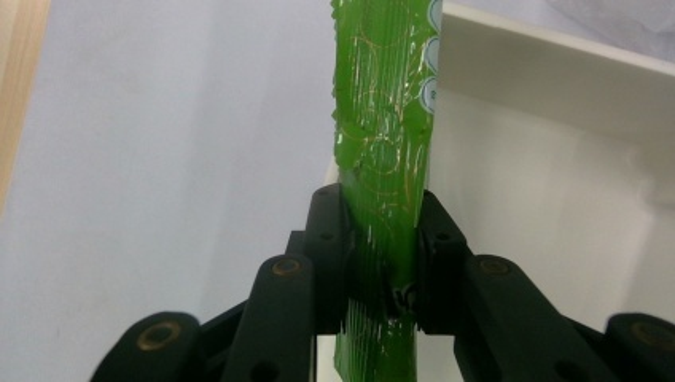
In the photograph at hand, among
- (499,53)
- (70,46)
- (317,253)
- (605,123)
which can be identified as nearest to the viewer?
(317,253)

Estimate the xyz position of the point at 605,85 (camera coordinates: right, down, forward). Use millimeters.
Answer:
(117, -46, 148)

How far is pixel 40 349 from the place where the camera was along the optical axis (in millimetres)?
229

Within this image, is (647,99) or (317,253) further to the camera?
(647,99)

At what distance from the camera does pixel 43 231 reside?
8.81 inches

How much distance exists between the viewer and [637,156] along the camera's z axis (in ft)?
0.66

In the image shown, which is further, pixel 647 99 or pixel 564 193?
pixel 564 193

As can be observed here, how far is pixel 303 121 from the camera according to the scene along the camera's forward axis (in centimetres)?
21.6

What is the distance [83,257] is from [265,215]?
0.406 ft

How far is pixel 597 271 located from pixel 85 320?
0.33m

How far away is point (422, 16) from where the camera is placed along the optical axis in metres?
0.08

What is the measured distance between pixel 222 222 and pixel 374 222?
159 mm

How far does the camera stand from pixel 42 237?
0.22 meters

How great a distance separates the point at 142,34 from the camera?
8.46 inches

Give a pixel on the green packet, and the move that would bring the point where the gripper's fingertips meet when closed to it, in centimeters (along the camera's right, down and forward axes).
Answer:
(387, 136), offset (0.2, -2.0, -2.8)

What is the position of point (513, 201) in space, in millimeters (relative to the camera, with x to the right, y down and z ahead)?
(109, 7, 210)

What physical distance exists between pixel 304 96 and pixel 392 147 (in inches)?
5.65

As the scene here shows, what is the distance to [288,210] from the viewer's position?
22.0 centimetres
